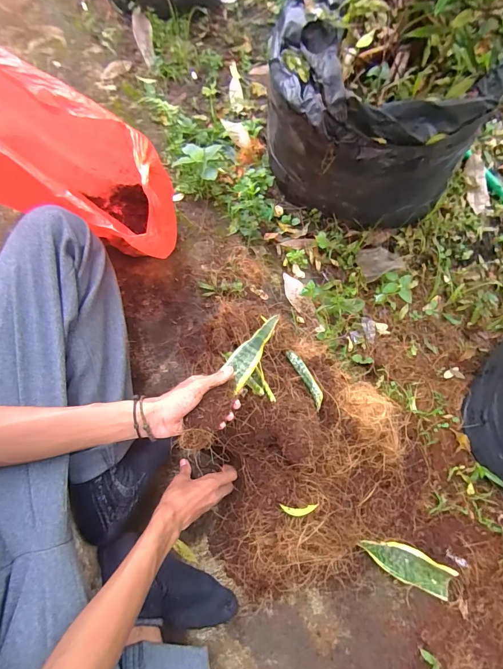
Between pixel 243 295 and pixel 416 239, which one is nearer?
pixel 243 295

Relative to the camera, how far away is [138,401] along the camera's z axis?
0.416 metres

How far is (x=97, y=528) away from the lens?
0.464 metres

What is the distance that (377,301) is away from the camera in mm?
690

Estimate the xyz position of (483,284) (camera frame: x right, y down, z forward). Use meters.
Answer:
(0.466, -0.099, 0.715)

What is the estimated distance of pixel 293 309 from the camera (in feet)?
2.183

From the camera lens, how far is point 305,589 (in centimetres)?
52.4

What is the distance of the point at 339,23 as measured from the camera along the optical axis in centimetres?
59.1

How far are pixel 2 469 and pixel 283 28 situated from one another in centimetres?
75.8

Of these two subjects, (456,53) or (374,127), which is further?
(456,53)

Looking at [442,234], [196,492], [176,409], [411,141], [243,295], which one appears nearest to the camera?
[176,409]

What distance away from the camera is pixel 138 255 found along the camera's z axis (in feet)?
2.281

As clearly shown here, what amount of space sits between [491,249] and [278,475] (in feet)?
2.140

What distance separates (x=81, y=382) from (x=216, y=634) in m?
0.430

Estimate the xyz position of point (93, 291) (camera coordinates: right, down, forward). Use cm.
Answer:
(-21.2, -5.6, 47.3)

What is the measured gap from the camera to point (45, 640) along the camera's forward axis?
328 millimetres

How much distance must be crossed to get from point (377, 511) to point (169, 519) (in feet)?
1.054

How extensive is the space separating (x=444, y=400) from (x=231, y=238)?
50.6cm

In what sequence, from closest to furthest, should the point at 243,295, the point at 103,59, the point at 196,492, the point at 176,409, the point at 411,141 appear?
the point at 176,409 → the point at 196,492 → the point at 411,141 → the point at 243,295 → the point at 103,59

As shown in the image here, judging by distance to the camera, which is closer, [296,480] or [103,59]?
[296,480]

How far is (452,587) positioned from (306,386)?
396 millimetres

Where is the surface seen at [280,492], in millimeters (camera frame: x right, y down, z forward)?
(43, 235, 504)

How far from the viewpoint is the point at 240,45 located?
90.9 centimetres
